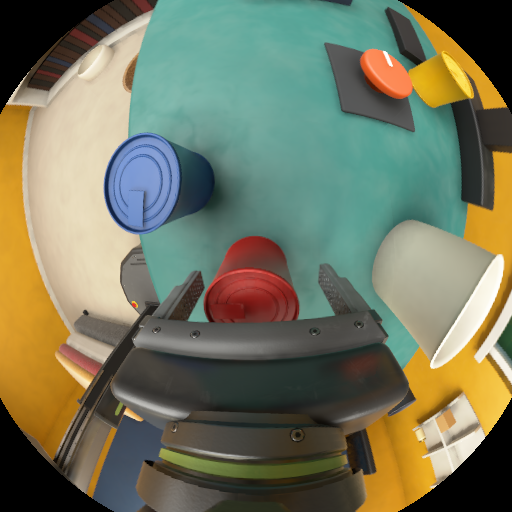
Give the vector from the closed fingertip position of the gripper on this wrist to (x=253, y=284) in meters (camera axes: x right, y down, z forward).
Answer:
(-0.005, -0.001, -0.050)

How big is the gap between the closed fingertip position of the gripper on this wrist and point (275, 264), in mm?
42

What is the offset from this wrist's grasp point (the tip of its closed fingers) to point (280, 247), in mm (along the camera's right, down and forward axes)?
(21, -28, 18)

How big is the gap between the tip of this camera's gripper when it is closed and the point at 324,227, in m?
0.083

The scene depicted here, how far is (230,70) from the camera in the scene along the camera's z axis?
11.0cm

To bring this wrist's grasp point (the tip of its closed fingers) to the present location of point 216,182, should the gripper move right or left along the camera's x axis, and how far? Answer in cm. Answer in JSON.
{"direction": "left", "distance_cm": 4.2}

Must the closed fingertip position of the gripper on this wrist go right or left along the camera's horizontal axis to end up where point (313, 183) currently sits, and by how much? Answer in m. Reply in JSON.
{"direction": "right", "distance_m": 0.052}

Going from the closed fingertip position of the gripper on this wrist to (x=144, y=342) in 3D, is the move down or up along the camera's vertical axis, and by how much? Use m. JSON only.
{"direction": "down", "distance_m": 0.019}

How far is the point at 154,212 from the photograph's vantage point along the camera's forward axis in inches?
3.83

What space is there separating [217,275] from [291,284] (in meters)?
0.052

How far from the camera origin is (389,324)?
222 millimetres

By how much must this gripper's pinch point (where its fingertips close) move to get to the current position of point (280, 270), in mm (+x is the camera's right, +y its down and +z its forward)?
(13, -10, -42)

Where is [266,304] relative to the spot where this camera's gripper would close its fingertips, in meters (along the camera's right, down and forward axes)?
(0.003, 0.014, -0.044)

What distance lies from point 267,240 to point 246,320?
8.1 centimetres

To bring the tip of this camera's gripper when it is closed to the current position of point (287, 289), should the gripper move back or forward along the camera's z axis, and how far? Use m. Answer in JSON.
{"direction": "back", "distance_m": 0.049}

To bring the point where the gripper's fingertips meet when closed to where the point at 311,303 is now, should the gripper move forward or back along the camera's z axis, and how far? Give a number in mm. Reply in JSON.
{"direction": "forward", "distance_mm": 43}

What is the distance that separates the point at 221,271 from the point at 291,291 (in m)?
0.049

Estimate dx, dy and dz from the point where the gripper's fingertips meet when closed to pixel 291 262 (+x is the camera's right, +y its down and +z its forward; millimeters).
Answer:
(34, -13, 24)

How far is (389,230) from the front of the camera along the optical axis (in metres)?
0.167

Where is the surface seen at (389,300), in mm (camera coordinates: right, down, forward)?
(150, 50, 154)
